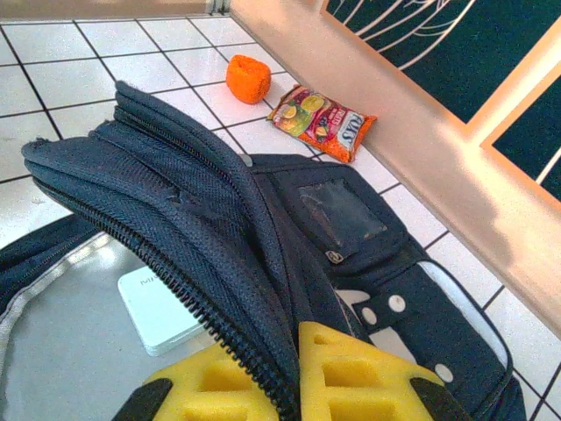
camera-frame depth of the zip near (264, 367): 0.060 meters
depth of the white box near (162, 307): 0.264 meters
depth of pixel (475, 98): 0.454 meters
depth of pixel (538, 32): 0.385 meters
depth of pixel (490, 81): 0.435 meters
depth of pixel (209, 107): 0.517 meters
